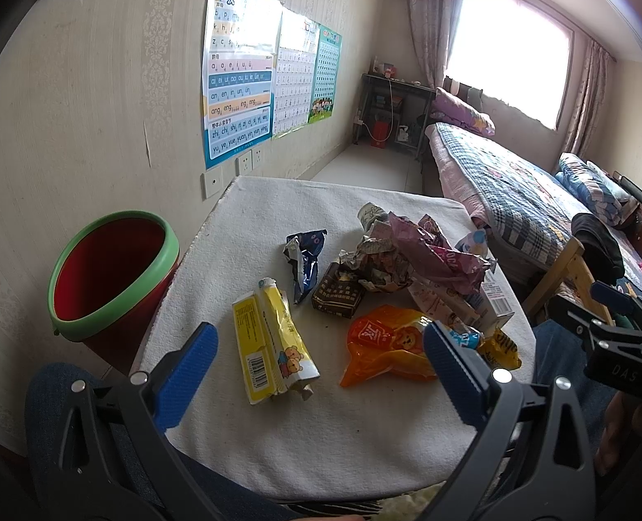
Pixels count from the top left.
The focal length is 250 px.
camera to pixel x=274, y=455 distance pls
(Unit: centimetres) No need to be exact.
I'd estimate 17 centimetres.
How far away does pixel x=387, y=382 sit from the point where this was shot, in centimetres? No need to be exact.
Somewhere near 23 centimetres.
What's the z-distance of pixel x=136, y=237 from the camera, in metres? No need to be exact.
Estimated at 0.36 metres.
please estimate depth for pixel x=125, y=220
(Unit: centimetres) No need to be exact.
The depth is 34 centimetres.
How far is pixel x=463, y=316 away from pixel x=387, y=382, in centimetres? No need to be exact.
That's roughly 12 centimetres.
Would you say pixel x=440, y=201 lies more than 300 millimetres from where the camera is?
Yes.
